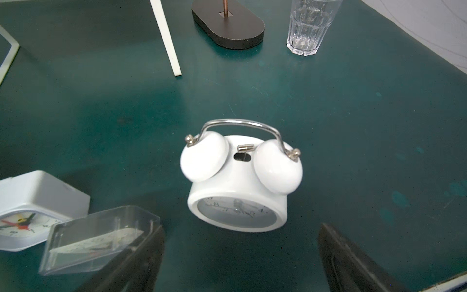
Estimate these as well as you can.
Right now, the round white twin-bell alarm clock @ 244,171 is 36 mm from the gripper tips.
From the lens, the white square clock @ 41,202 is about 130 mm away.
Lining my fingers up with the white square clock @ 41,202 takes a sideways move of 160 mm left.
